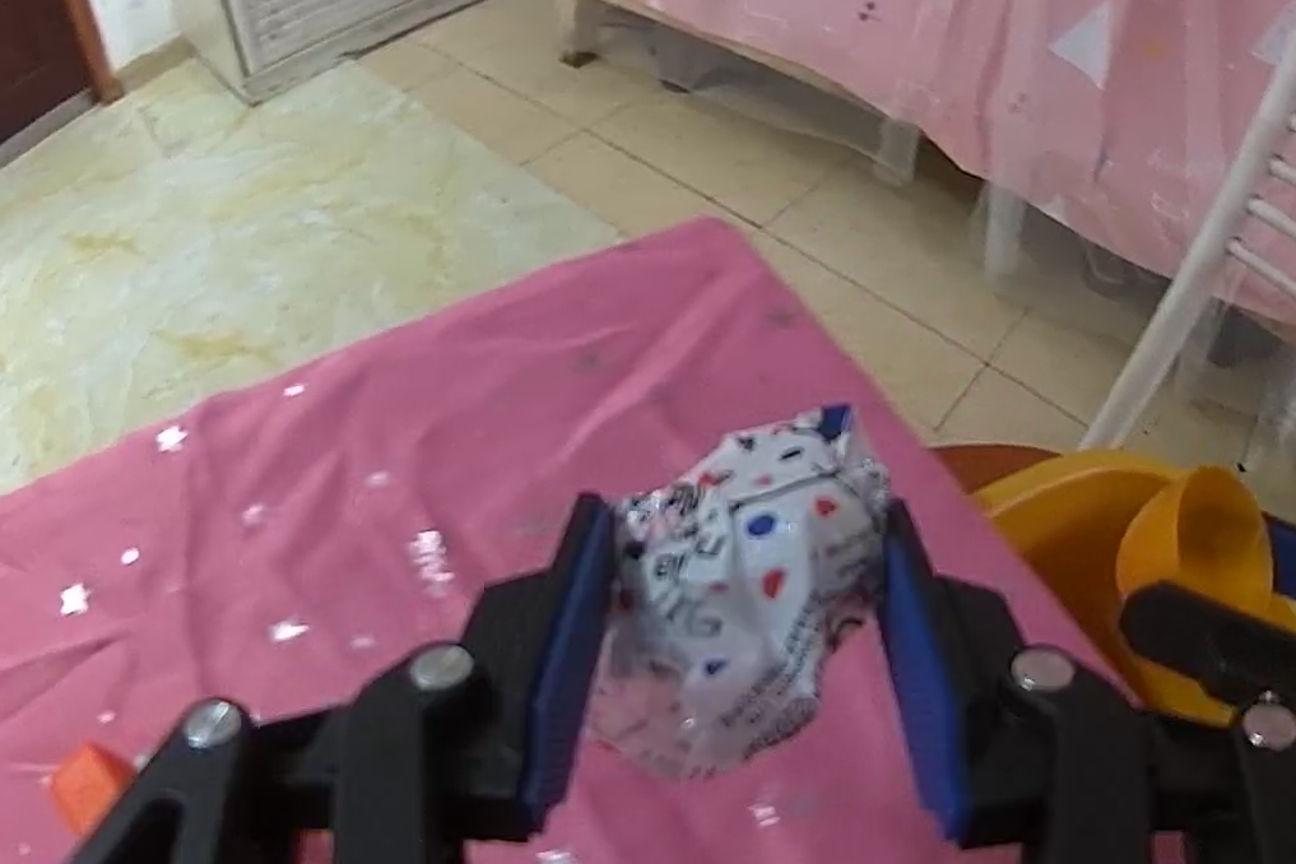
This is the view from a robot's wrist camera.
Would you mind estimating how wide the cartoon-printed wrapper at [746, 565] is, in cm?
about 3.6cm

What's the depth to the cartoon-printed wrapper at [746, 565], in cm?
about 9.6cm

